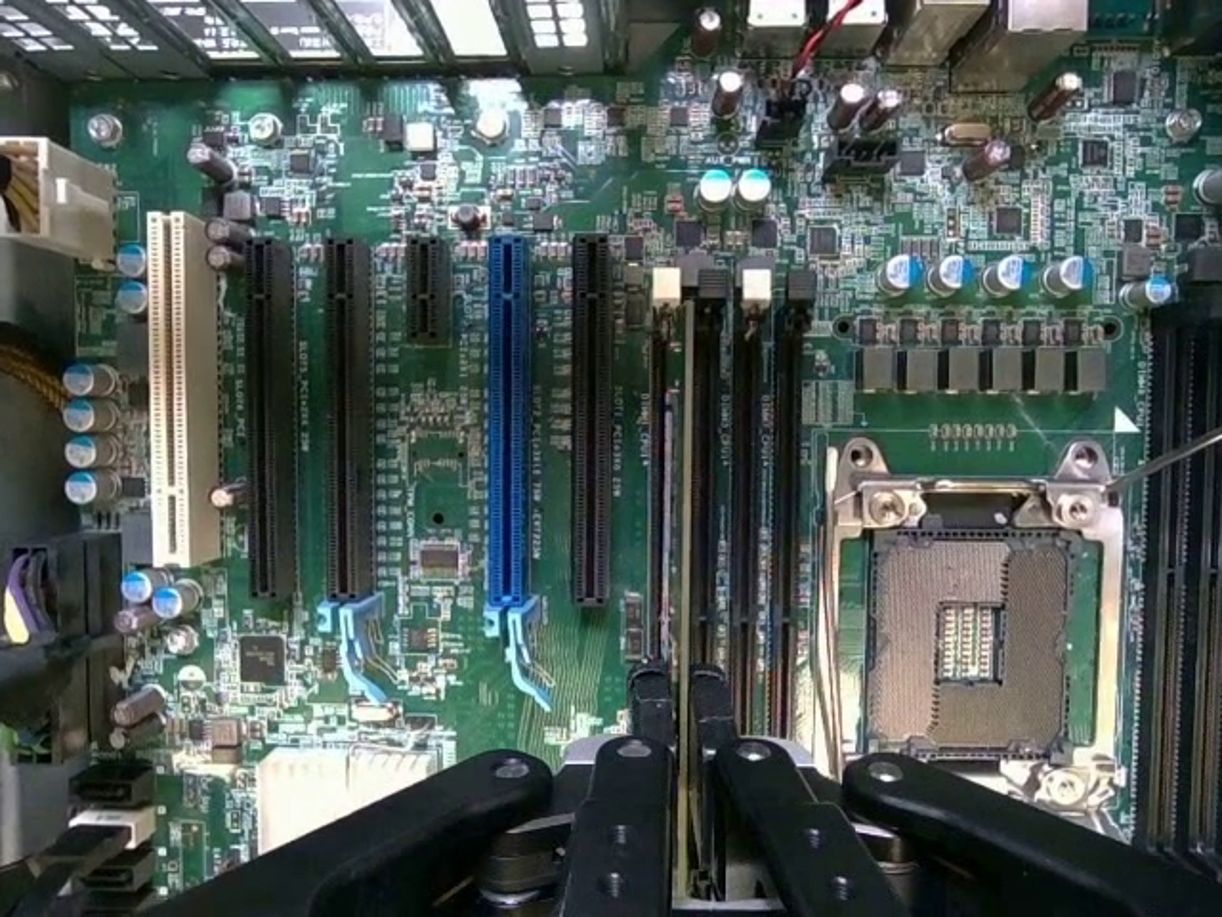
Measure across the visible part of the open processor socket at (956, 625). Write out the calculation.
Actual size ≈ 7.7 cm
Edges: (818, 625), (1120, 627)
Apparent size = √((1120 − 818)² + (627 − 625)²) = 302 px
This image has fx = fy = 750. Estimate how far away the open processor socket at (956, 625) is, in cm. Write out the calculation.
Depth = focal length × actual size ÷ apparent size = 750 × 7.7 ÷ 302 = 19.1 cm
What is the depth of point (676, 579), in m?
0.189
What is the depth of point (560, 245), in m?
0.189
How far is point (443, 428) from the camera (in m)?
0.192
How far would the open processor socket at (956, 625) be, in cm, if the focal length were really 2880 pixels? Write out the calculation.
Depth = focal length × actual size ÷ apparent size = 2880 × 7.7 ÷ 302 = 73.4 cm
